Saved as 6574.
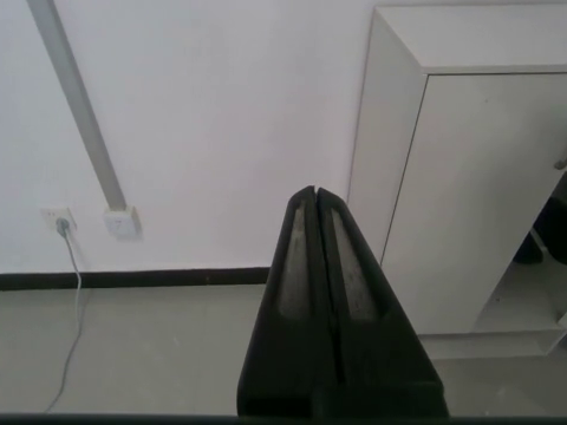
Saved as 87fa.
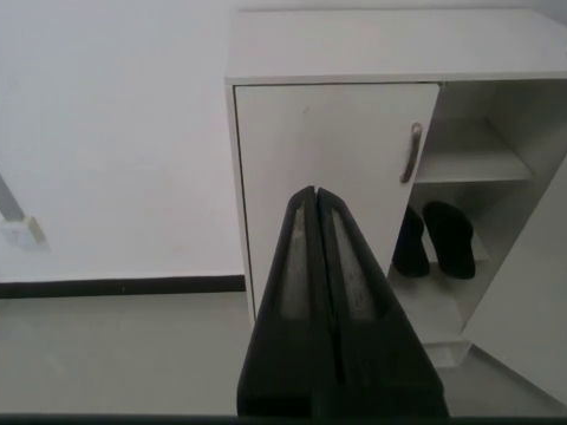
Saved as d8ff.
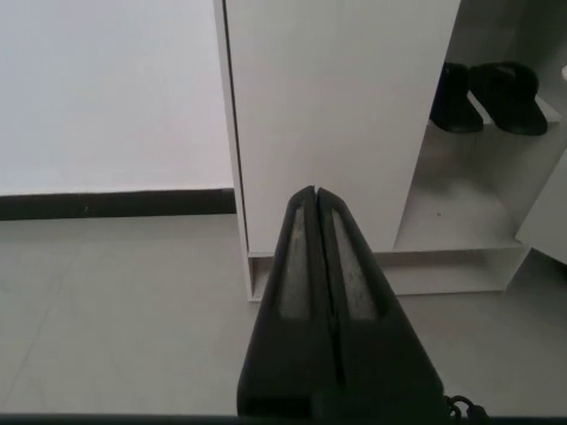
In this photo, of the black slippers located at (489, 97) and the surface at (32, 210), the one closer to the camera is the black slippers located at (489, 97).
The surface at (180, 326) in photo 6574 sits 47.2 inches from the camera.
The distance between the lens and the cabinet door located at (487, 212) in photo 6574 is 28.1 inches.
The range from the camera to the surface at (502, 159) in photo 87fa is 31.0 inches.
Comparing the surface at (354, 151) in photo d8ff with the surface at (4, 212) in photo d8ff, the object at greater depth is the surface at (4, 212) in photo d8ff.
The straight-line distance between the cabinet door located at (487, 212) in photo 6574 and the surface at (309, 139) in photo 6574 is 17.2 inches.
